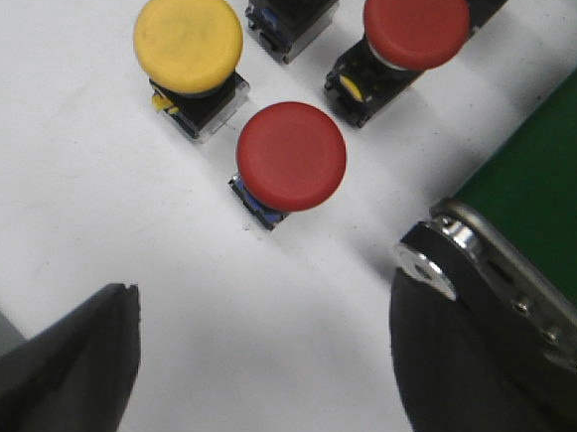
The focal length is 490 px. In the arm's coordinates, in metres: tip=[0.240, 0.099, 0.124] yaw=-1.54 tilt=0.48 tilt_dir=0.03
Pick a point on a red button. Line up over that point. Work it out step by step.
Red button: at (290, 149)
Where the gripper would land: (256, 302)
Offset right in the image ≈ 0.009 m
Offset up in the image ≈ 0.058 m
Image right, in the arm's axes = (cos(yaw), sin(yaw)) = (cos(-1.54), sin(-1.54)) = (0.031, -1.000)
Image up, in the arm's axes = (-sin(yaw), cos(yaw)) = (1.000, 0.031)
Move = offset right × image right + offset up × image up = 0.009 × (0.031, -1.000) + 0.058 × (1.000, 0.031) = (0.058, -0.007) m
New position = tip + move = (0.240, 0.099) + (0.058, -0.007) = (0.298, 0.092) m
Length of the move = √(0.058² + (-0.007)²) = 0.058 m
Lined up to begin with (within 0.02 m)? 0.058 ≥ 0.02, so no
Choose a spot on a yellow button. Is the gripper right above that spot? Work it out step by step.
Yellow button: at (189, 35)
Where the gripper would land: (256, 302)
Offset right in the image ≈ -0.027 m
Offset up in the image ≈ 0.097 m
Image right, in the arm's axes = (cos(yaw), sin(yaw)) = (cos(-1.54), sin(-1.54)) = (0.031, -1.000)
Image up, in the arm's axes = (-sin(yaw), cos(yaw)) = (1.000, 0.031)
Move = offset right × image right + offset up × image up = -0.027 × (0.031, -1.000) + 0.097 × (1.000, 0.031) = (0.096, 0.030) m
New position = tip + move = (0.240, 0.099) + (0.096, 0.030) = (0.336, 0.129) m
Length of the move = √(0.096² + 0.030²) = 0.101 m
Lined up (within 0.02 m)? 0.101 ≥ 0.02, so no
